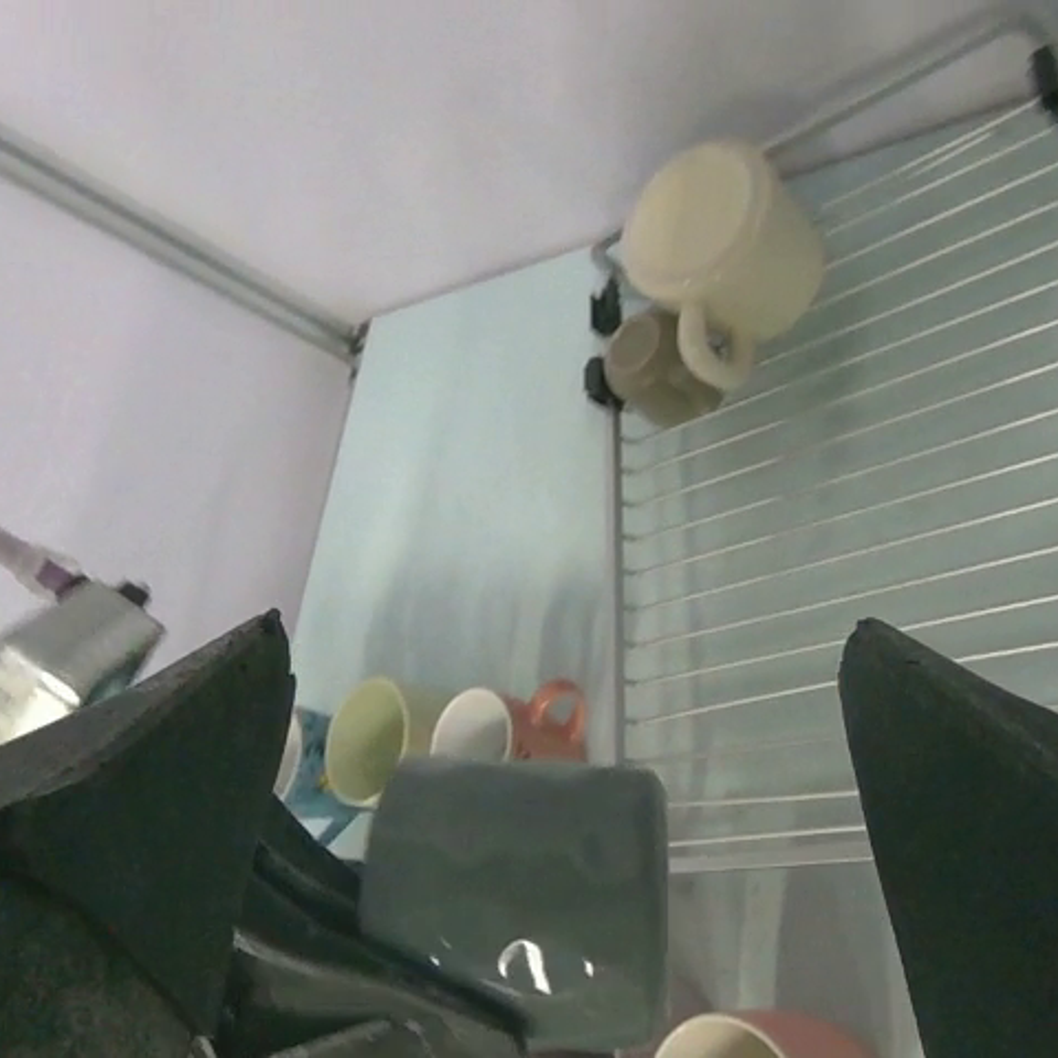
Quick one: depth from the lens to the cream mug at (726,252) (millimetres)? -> 525 millimetres
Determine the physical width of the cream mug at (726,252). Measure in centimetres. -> 9.5 centimetres
